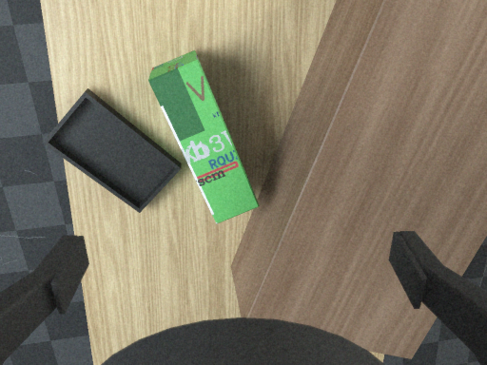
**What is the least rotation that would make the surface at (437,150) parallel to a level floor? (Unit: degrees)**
0

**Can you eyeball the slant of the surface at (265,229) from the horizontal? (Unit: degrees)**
90

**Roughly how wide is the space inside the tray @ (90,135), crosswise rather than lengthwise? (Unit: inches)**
1.4

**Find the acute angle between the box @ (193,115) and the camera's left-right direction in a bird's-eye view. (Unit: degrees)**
69

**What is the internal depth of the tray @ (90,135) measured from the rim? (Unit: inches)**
0.3

